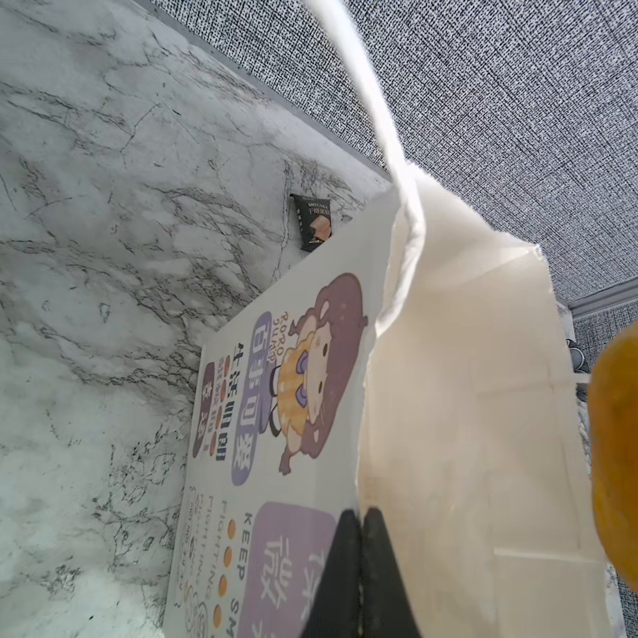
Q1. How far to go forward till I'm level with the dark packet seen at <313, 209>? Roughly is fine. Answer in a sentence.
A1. The approach depth from the fingertips to the dark packet seen at <313, 209> is about 41 centimetres.

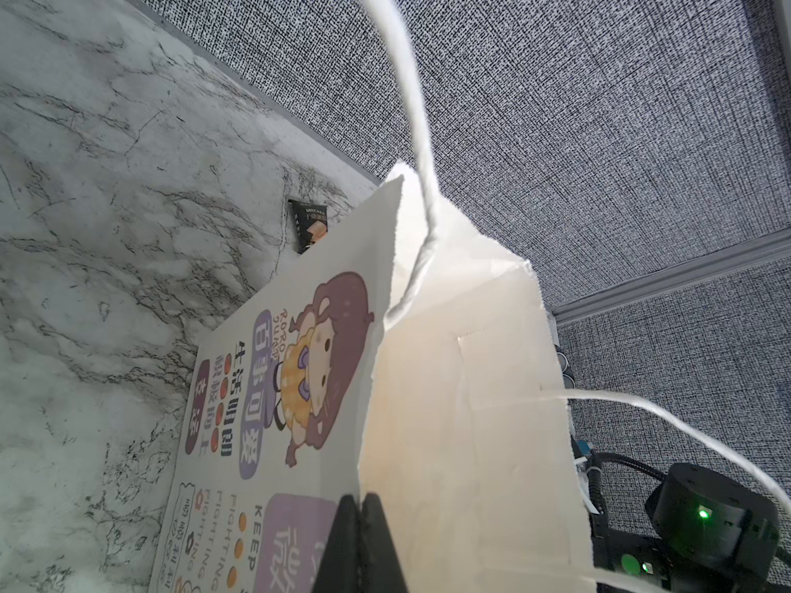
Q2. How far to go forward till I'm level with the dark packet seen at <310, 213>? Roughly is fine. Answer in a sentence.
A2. The approach depth from the fingertips to the dark packet seen at <310, 213> is about 41 centimetres.

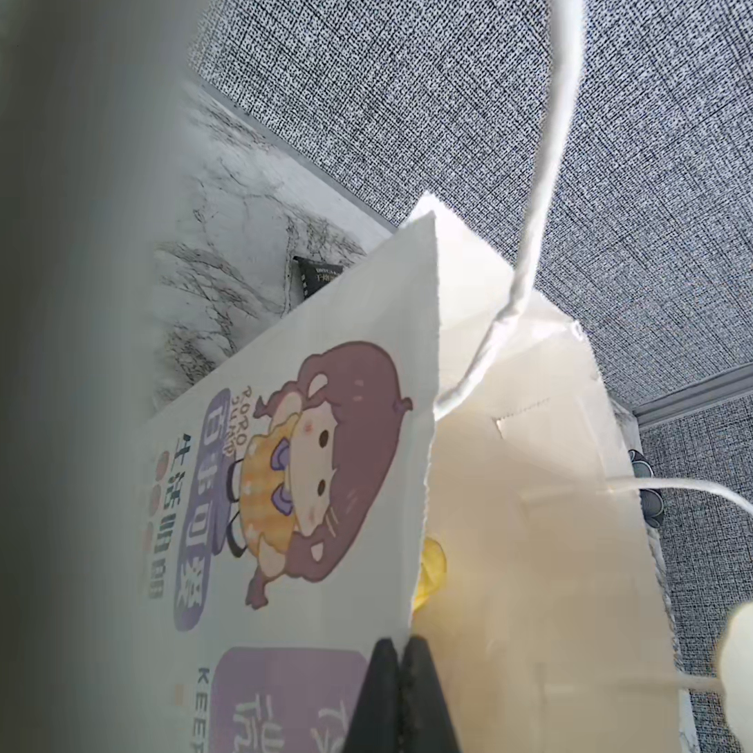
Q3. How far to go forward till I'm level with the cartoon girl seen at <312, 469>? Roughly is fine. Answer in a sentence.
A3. The approach depth from the fingertips to the cartoon girl seen at <312, 469> is about 5 centimetres.

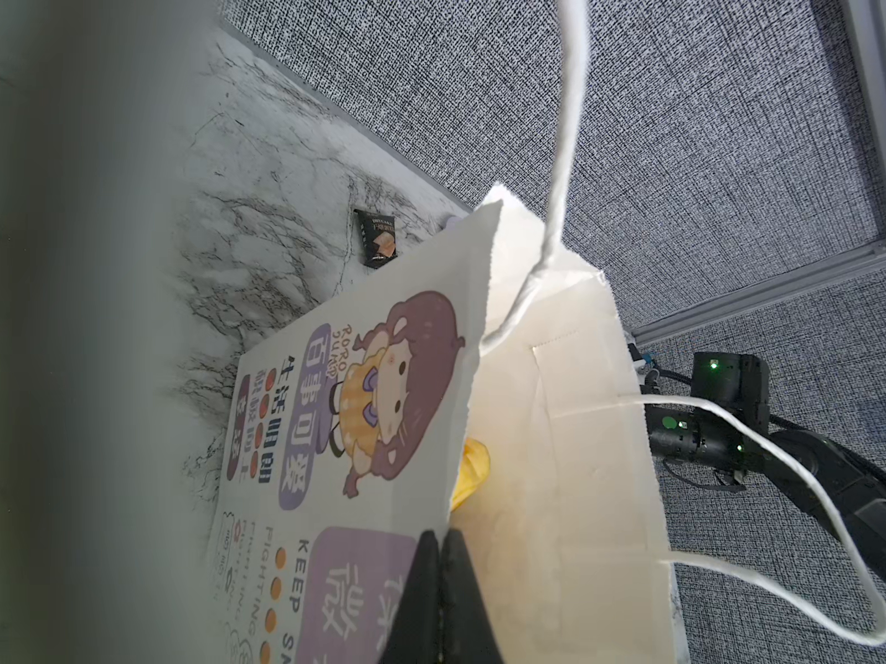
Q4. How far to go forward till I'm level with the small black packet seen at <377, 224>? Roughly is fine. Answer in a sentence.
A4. The approach depth from the fingertips to the small black packet seen at <377, 224> is about 41 centimetres.

